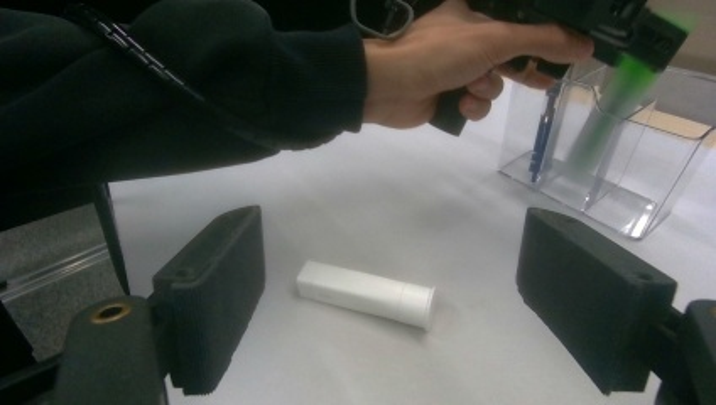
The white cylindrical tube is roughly 0.9 inches across.
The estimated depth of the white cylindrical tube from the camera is 8.8 inches.
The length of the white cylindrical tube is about 3.5 inches.
